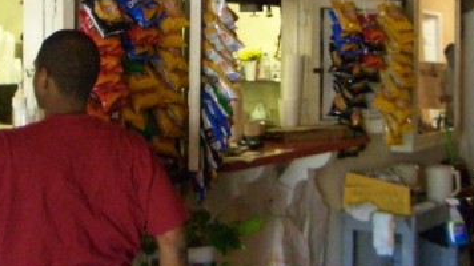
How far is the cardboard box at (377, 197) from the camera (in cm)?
528.9
